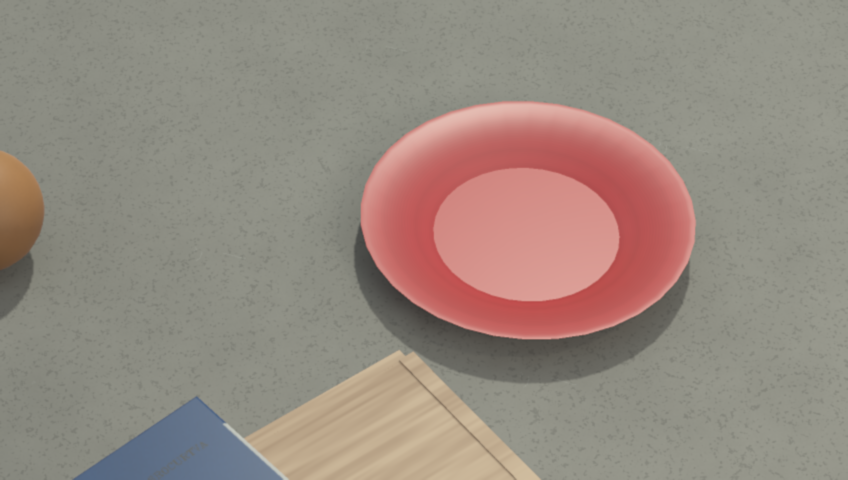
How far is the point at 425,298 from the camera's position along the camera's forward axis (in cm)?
84.6

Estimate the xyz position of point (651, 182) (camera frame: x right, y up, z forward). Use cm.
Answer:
(10.7, 2.7, 90.3)

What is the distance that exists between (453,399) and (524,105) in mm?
368

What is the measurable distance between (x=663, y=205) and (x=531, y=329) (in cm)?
10.2

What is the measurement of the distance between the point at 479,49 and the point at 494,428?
9.75 inches

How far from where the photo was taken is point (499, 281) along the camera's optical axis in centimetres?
87.0

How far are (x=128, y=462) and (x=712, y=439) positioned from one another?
418mm

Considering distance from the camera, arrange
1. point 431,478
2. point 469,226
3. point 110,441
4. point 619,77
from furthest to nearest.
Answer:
point 619,77
point 469,226
point 110,441
point 431,478

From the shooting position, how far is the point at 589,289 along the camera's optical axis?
86.6cm

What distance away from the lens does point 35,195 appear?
2.802 feet

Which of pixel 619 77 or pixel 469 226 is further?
pixel 619 77

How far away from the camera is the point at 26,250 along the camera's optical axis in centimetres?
85.8

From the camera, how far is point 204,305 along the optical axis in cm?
86.3

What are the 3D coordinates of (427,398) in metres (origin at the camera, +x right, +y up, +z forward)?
(0.001, -0.048, 0.587)

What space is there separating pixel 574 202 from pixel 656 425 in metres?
0.133

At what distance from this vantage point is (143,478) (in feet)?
1.444

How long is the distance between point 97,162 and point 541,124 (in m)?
0.215

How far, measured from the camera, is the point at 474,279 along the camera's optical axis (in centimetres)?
87.1

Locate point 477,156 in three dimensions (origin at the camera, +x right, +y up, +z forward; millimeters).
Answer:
(26, 40, 921)

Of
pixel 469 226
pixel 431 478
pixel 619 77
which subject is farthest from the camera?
pixel 619 77

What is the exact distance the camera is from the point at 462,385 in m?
0.833

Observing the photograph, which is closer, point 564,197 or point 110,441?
point 110,441
